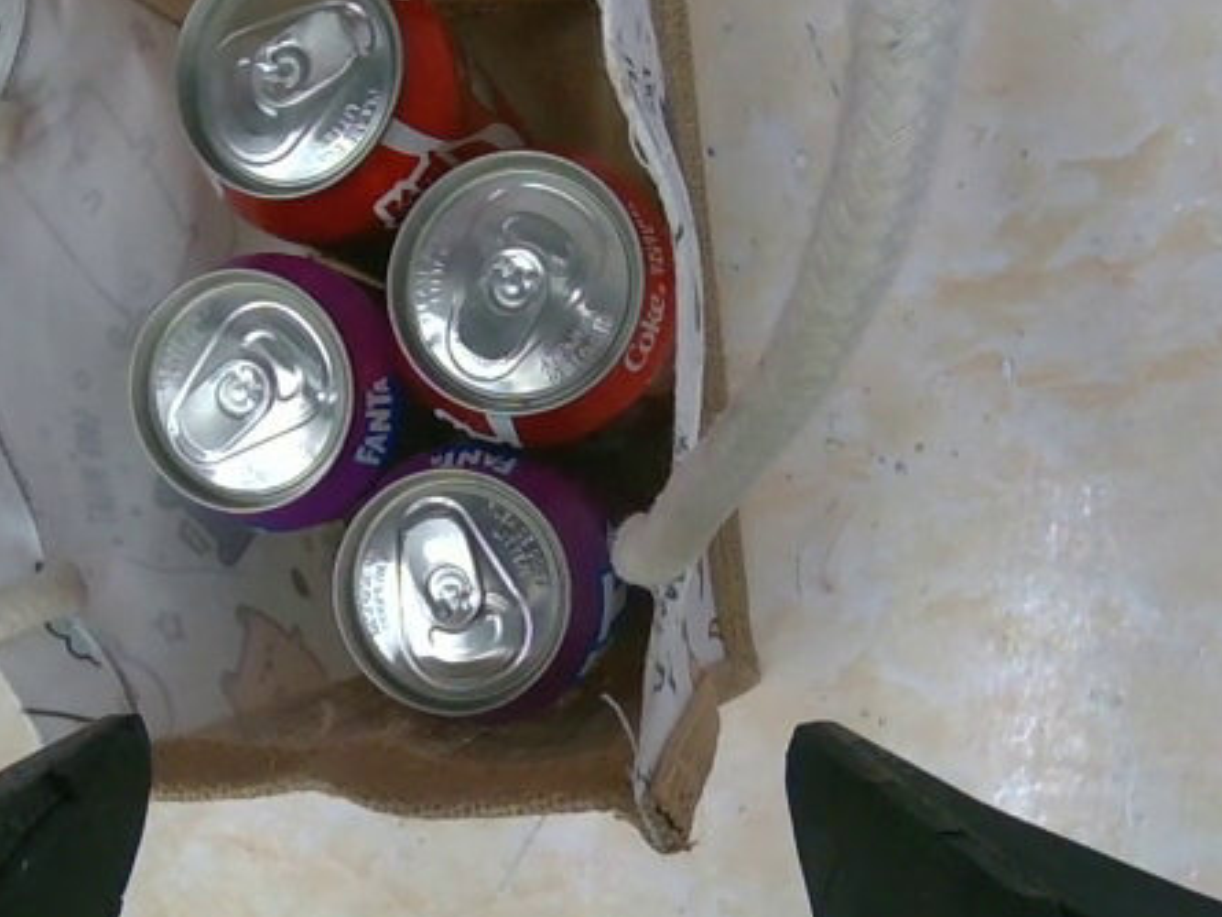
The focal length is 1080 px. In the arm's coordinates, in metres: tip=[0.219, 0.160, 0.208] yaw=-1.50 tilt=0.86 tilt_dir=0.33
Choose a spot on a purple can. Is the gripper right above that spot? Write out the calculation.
Purple can: pixel (267, 404)
Spot straight below the gripper: (594, 664)
Offset right in the image ≈ -0.071 m
Offset up in the image ≈ 0.057 m
Image right, in the arm's axes = (cos(yaw), sin(yaw)) = (cos(-1.50), sin(-1.50)) = (0.071, -0.997)
Image up, in the arm's axes = (-sin(yaw), cos(yaw)) = (0.997, 0.071)
Move = offset right × image right + offset up × image up = -0.071 × (0.071, -0.997) + 0.057 × (0.997, 0.071) = (0.052, 0.075) m
Goal = tip + move = (0.219, 0.160) + (0.052, 0.075) = (0.271, 0.235) m
Length of the move = √(0.052² + 0.075²) = 0.091 m
Lined up (within 0.02 m)? 0.091 ≥ 0.02, so no
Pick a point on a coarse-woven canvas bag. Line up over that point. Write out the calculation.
Coarse-woven canvas bag: pixel (23, 267)
Spot straight below the gripper: (594, 664)
Offset right in the image ≈ -0.141 m
Offset up in the image ≈ 0.093 m
Image right, in the arm's axes = (cos(yaw), sin(yaw)) = (cos(-1.50), sin(-1.50)) = (0.071, -0.997)
Image up, in the arm's axes = (-sin(yaw), cos(yaw)) = (0.997, 0.071)
Move = offset right × image right + offset up × image up = -0.141 × (0.071, -0.997) + 0.093 × (0.997, 0.071) = (0.083, 0.147) m
Goal = tip + move = (0.219, 0.160) + (0.083, 0.147) = (0.302, 0.307) m
Length of the move = √(0.083² + 0.147²) = 0.169 m
Lined up already (within 0.02 m)? 0.169 ≥ 0.02, so no
